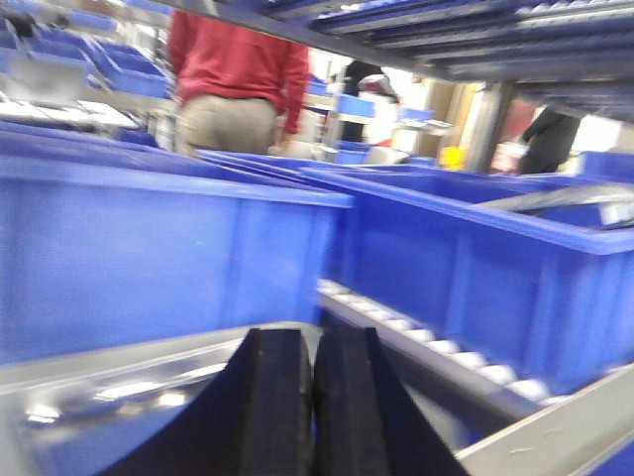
> Check whether the distance from the camera to the roller track at (425, 337) is below 37 centimeters. If it isn't there, say "not visible".
no
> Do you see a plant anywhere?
no
